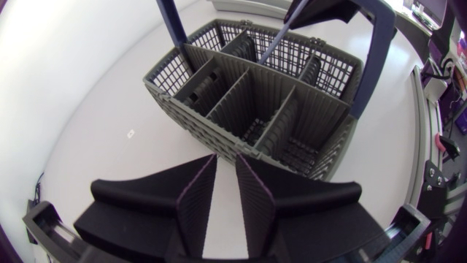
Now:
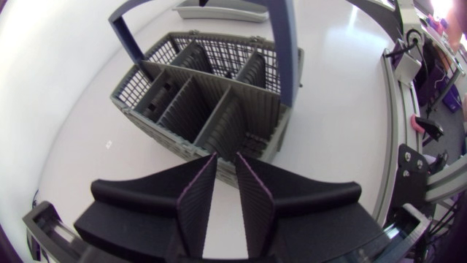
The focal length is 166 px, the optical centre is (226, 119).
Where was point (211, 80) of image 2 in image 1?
[273, 77]
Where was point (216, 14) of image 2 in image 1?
[255, 9]
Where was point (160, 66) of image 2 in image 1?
[207, 53]
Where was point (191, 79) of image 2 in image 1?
[247, 72]
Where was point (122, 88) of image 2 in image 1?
[158, 71]
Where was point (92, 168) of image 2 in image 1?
[108, 160]
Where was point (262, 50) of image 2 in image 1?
[320, 54]
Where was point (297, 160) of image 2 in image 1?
[340, 169]
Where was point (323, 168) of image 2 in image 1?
[362, 179]
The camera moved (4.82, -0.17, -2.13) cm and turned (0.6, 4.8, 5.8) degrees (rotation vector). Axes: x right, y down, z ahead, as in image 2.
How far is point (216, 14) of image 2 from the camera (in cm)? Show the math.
Match in image 1: (255, 9)
Lens distortion: too large to triangulate
Estimated depth ≈ 44.2 cm
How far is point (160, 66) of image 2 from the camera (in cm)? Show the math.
Match in image 1: (207, 53)
Lens distortion: too large to triangulate
Estimated depth ≈ 21.1 cm
